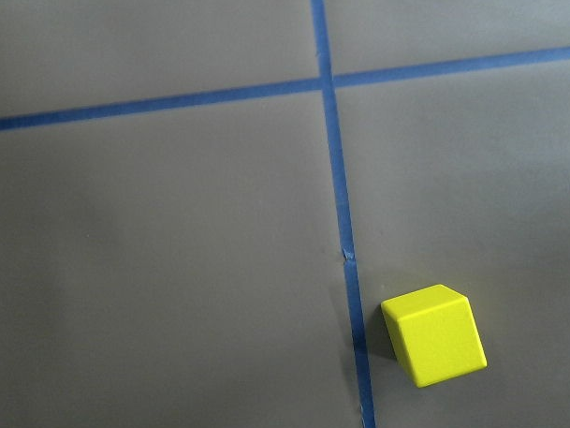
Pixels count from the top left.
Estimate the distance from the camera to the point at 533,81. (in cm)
33.1
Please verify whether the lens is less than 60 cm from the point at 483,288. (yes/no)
yes
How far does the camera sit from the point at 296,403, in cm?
33.4
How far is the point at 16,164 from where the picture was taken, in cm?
33.1
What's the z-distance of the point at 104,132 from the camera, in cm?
33.0
